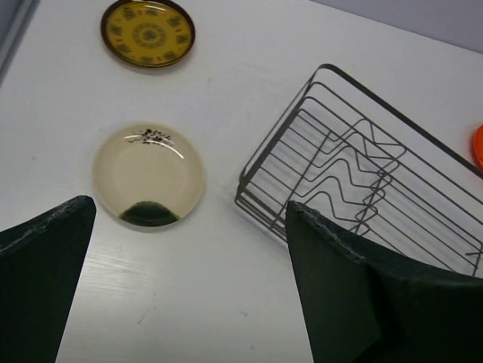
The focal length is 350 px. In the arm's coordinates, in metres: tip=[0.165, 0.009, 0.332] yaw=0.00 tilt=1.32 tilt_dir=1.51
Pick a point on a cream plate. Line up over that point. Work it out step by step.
Cream plate: at (149, 168)
Where the gripper would land: (137, 285)
Offset right in the picture ≈ 0.003 m
Offset up in the picture ≈ 0.157 m
Picture right, in the arm's axes = (cos(yaw), sin(yaw)) = (cos(0.00), sin(0.00)) = (1.000, 0.000)
Picture up, in the arm's axes = (-sin(yaw), cos(yaw)) = (0.000, 1.000)
Move = offset right * picture right + offset up * picture up = 0.003 * (1.000, 0.000) + 0.157 * (0.000, 1.000) = (0.003, 0.157) m
Target = tip + move = (0.165, 0.009) + (0.003, 0.157) = (0.168, 0.166) m
Distance to move = sqrt(0.003^2 + 0.157^2) = 0.157 m
Lined up already (within 0.02 m)? 0.157 >= 0.02, so no
